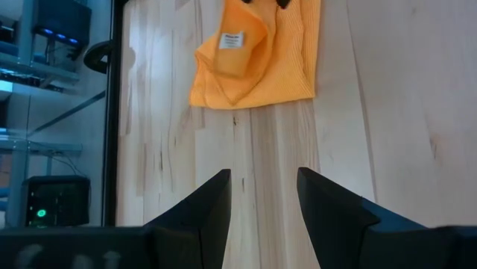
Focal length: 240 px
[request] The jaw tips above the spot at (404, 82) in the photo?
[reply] No.
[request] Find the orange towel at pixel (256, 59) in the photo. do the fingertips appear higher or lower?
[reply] Lower.
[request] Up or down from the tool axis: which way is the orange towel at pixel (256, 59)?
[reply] Up.
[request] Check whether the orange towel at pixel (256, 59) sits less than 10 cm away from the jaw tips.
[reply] No.
